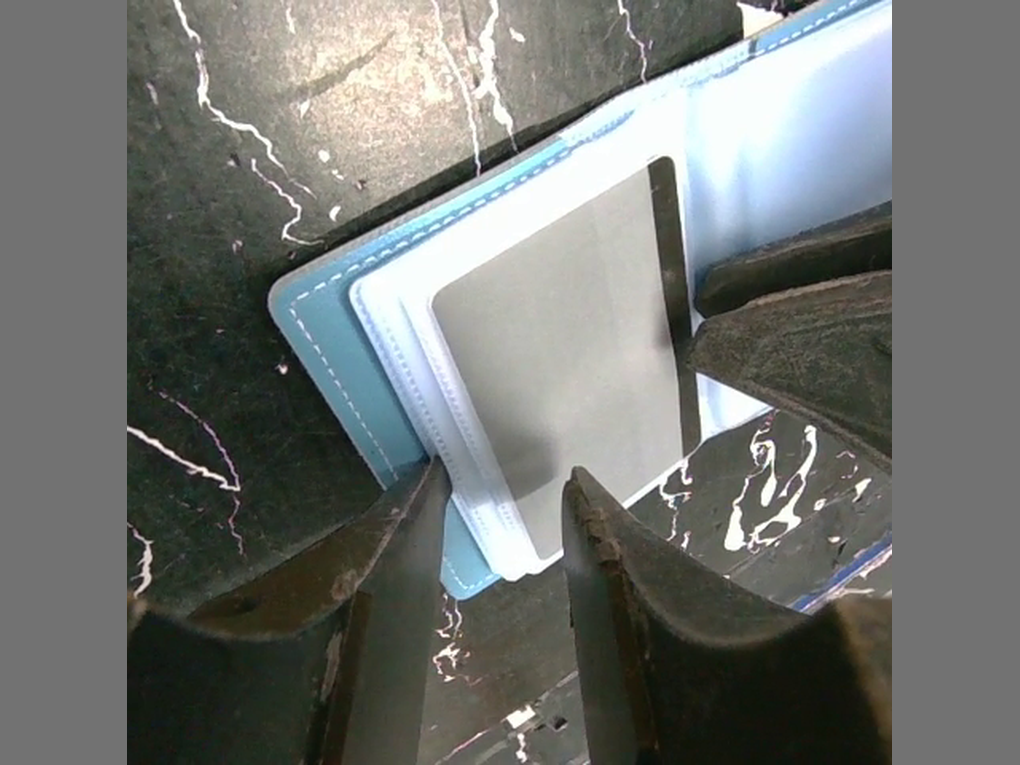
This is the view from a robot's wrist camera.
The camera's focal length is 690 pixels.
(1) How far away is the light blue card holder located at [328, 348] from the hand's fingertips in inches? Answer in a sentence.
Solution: Right now, the light blue card holder located at [328, 348] is 2.0 in from the gripper tips.
